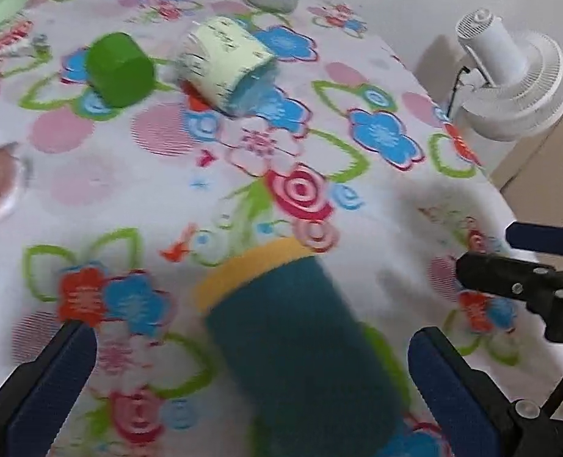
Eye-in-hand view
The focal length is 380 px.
Q1. What margin of depth does point (59, 204) have over point (339, 360)? In centimetres, please. Tell me briefly.
A1. Looks like 6.1 cm.

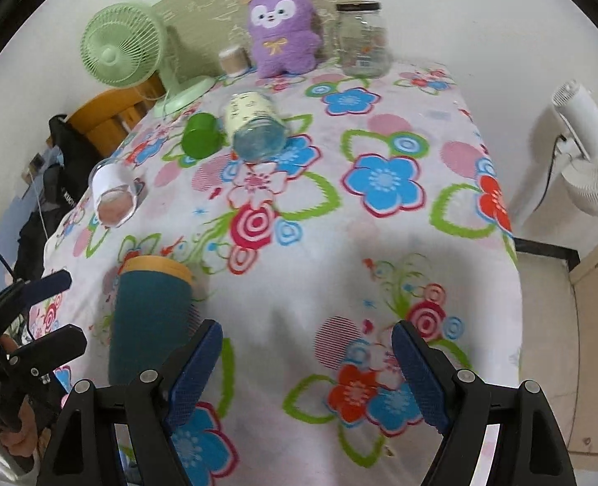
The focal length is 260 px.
Q2. What margin of depth does point (259, 125) have over point (321, 400)? In centimetres, please. Tell me briefly.
A2. Looks like 9.4 cm.

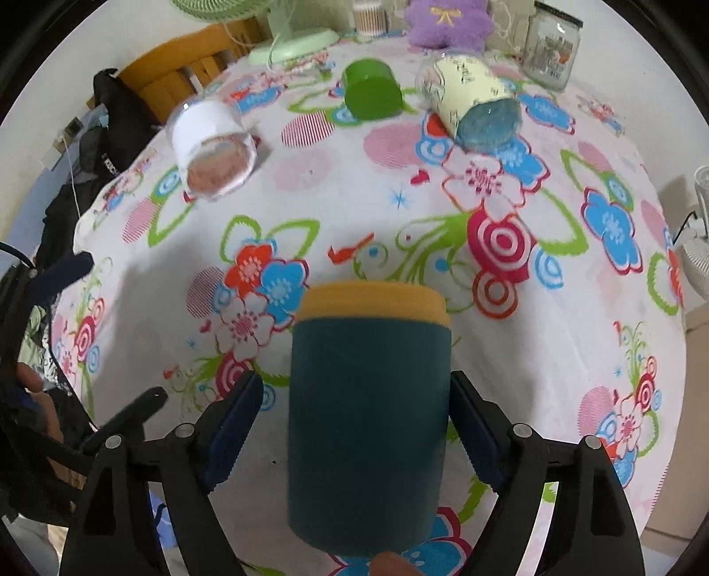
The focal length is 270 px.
Q3. What margin of depth does point (385, 201) have over point (551, 468)? In centimetres, please. Tell me briefly.
A3. Looks like 11.6 cm.

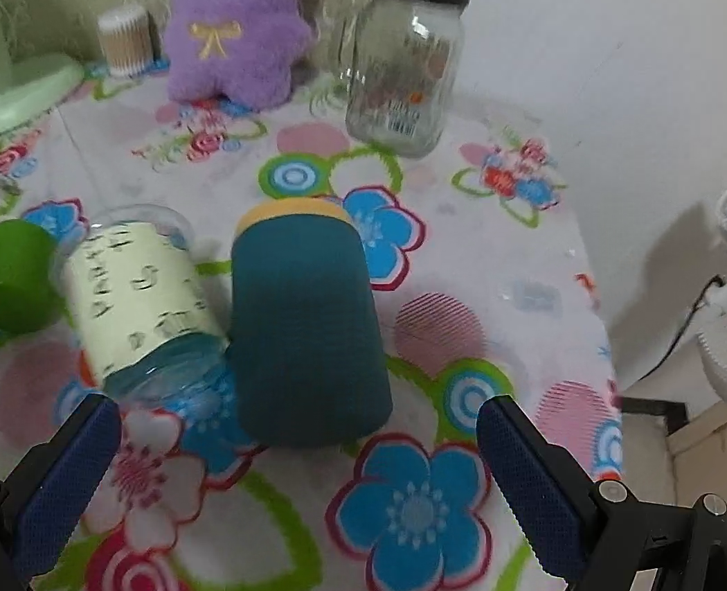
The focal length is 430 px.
Q4. What margin of depth does point (334, 124) have over point (157, 560)? In centimetres, please. Tell me briefly.
A4. Looks like 20.1 cm.

